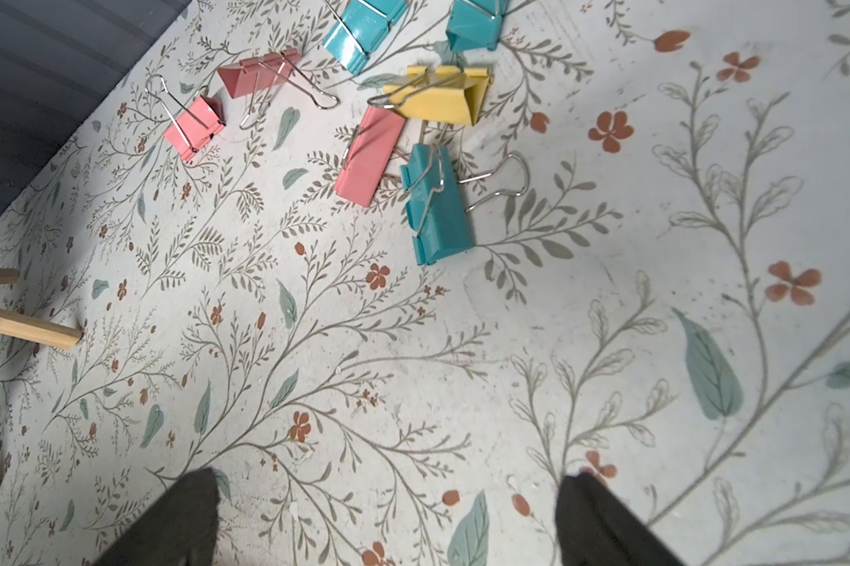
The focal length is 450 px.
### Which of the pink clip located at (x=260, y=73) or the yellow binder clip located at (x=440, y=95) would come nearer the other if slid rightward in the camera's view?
the pink clip

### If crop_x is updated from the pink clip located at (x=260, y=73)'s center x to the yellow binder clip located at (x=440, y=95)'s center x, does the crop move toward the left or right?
right

